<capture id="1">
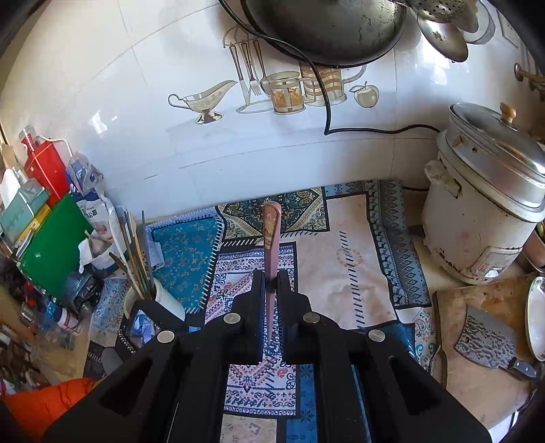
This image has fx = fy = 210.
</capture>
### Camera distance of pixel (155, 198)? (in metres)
About 0.493 m

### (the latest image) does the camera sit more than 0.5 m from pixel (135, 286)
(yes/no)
No

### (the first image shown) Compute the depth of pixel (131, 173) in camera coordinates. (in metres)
About 0.438 m

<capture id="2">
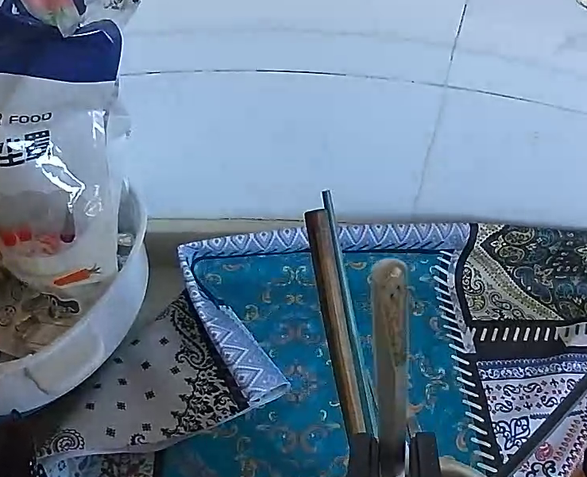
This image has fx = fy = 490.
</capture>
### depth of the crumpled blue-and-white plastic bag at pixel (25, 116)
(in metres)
About 0.206 m

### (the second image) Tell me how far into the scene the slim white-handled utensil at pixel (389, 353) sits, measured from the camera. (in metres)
About 0.115 m

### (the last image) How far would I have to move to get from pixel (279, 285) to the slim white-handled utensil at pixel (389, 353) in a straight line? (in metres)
About 0.291 m

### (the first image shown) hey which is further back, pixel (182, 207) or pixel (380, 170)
Pixel (182, 207)

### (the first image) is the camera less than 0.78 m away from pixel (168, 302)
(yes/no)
Yes

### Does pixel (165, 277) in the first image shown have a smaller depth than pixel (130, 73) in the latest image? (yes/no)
No

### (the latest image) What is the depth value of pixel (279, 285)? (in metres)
About 0.404 m

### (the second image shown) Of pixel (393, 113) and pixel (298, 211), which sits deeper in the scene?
Pixel (298, 211)

